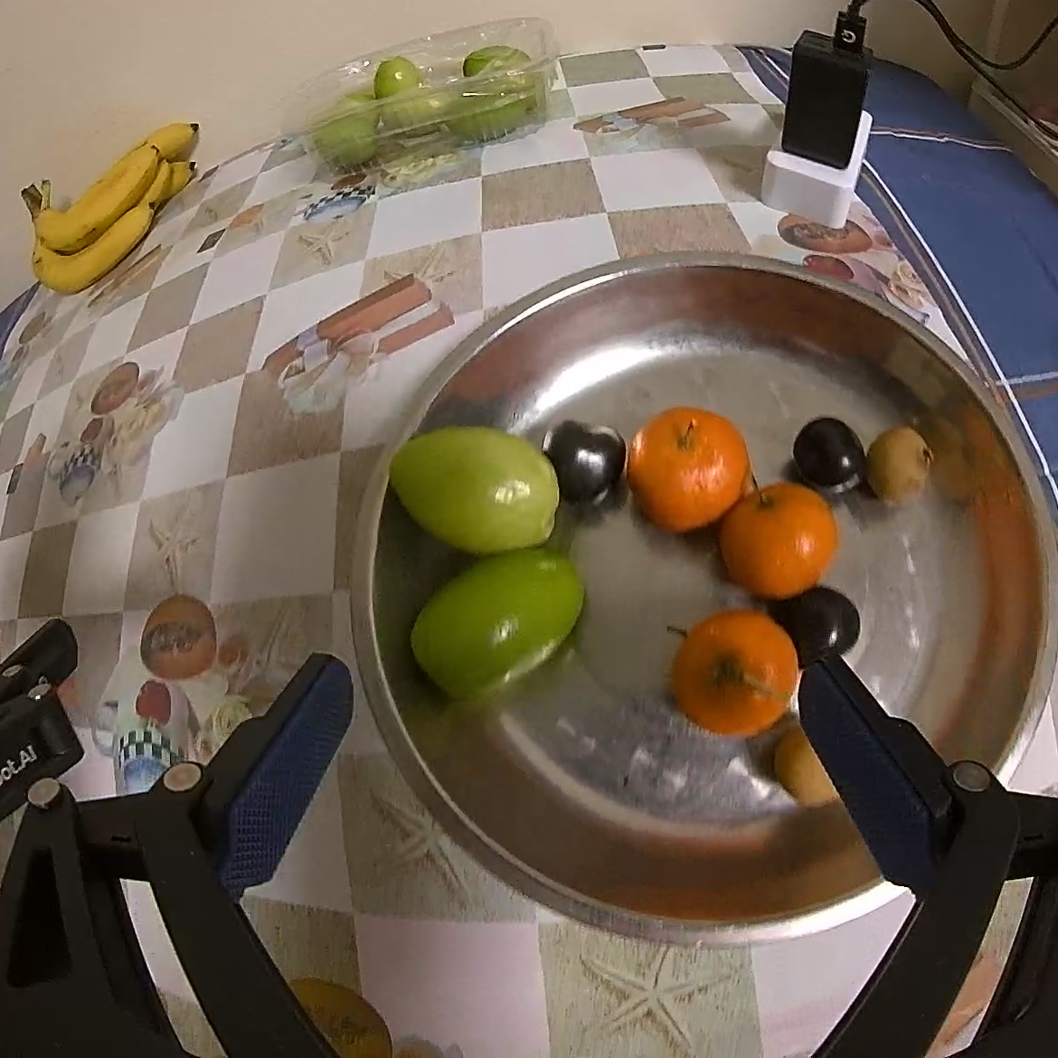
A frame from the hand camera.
Prompt: If the green fruit at (501, 618) drifted to the left in the image, would it gain clearance from the white block at (812, 190)?
Response: Yes

Prompt: In a horizontally flipped copy of this photo, is the green fruit at (501, 618) to the right or left of the white block at (812, 190)?
Response: Right

Prompt: A rangefinder aimed at the white block at (812, 190) accidentally measured the green fruit at (501, 618) instead. Is the resulting reading for the white block at (812, 190) too low or too high?
Response: Too low

Prompt: Pulled directly away from the camera, would the green fruit at (501, 618) lead the way ahead of the white block at (812, 190)?
Response: No

